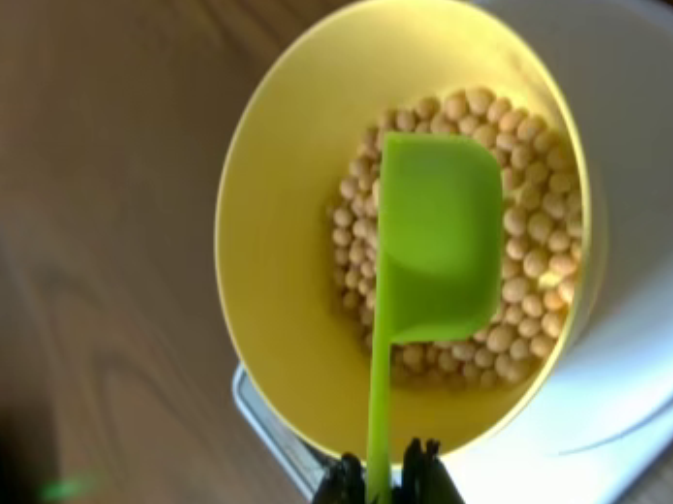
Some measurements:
### depth from camera for the beans at (540, 214)
~0.169 m

### between the spot at pixel (14, 119) and the spot at pixel (103, 400) which is further from camera
the spot at pixel (14, 119)

### Need depth of the spot at pixel (191, 258) from the camera.
~0.346 m

### Is the spot at pixel (173, 489) further back in the scene than the spot at pixel (63, 468)?
no

### Has the spot at pixel (555, 489) got more than 0.1 m of space between it and the camera?
yes

### The spot at pixel (175, 22) is how far from the camera?
~0.362 m

### Between the beans at (540, 214) and the spot at pixel (555, 489), what's the distance?
~0.085 m

